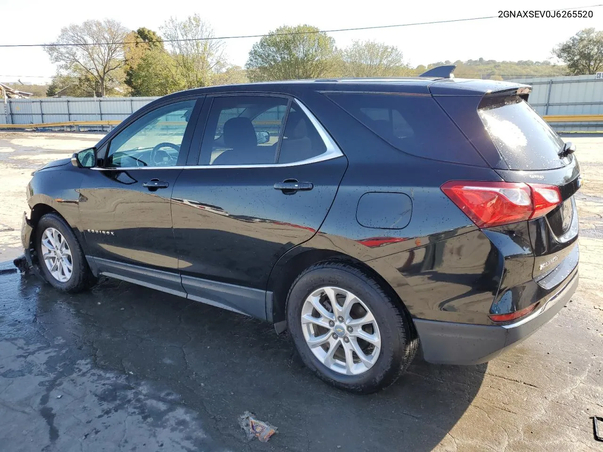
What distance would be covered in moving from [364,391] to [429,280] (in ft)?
2.79

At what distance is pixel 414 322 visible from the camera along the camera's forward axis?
2557mm

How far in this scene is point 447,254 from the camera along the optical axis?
2.38m

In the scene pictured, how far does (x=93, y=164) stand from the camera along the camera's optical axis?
4.05 metres

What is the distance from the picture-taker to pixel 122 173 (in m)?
3.82

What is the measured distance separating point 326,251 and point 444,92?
112cm

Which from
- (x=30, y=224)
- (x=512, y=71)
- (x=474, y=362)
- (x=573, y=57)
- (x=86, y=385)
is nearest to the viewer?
(x=474, y=362)

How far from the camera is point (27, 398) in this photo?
9.47ft

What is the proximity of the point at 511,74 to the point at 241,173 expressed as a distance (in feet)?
232

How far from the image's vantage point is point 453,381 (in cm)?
303

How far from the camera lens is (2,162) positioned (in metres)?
15.2

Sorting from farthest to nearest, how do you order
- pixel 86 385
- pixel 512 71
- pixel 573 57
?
pixel 512 71 → pixel 573 57 → pixel 86 385

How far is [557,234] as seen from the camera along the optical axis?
8.38 feet

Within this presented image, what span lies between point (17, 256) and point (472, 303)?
5404 mm

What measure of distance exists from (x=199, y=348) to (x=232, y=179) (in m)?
1.31

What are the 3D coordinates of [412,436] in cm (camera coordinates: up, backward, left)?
(-114, -253, -60)

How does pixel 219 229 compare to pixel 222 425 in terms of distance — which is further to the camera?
pixel 219 229

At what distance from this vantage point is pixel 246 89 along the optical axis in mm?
3381

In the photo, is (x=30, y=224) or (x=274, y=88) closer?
(x=274, y=88)

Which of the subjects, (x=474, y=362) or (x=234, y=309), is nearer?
(x=474, y=362)

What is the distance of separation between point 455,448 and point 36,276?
14.7ft

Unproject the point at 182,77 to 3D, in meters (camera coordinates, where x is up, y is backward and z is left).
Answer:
(13.60, -43.00, 10.96)

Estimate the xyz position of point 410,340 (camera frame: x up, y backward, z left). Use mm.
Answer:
(-647, -2643, -613)
